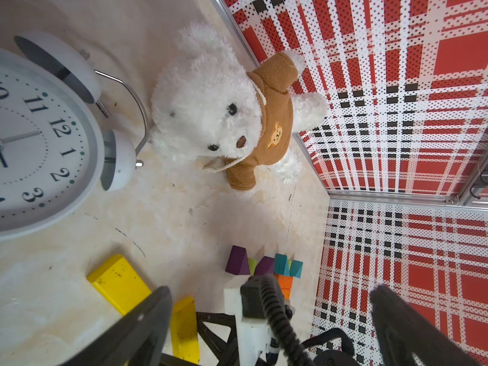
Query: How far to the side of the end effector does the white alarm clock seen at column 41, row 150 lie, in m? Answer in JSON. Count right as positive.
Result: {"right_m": -0.149}
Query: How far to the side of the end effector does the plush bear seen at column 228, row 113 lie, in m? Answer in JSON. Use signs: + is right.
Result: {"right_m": -0.045}
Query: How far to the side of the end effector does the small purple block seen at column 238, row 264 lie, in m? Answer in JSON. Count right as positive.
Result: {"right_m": -0.054}
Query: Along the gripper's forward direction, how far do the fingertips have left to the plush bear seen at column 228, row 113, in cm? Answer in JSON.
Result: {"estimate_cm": 16.2}
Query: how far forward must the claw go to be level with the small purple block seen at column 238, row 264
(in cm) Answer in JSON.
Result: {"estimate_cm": 18.3}
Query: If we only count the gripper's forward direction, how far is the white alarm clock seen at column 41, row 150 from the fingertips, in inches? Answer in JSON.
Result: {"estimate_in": 2.6}
